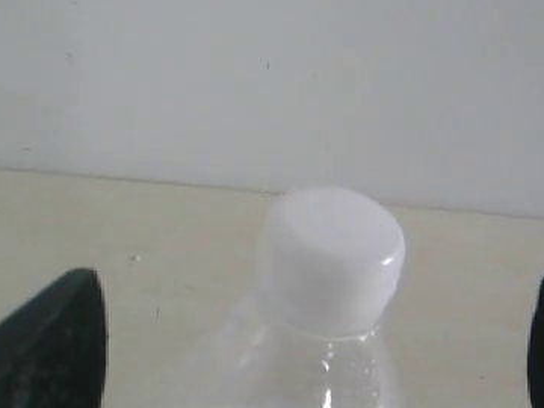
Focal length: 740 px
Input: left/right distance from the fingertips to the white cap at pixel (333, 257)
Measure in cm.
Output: 0.2 centimeters to the right, approximately.
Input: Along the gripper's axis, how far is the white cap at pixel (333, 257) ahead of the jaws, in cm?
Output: The white cap at pixel (333, 257) is 3.4 centimeters ahead.
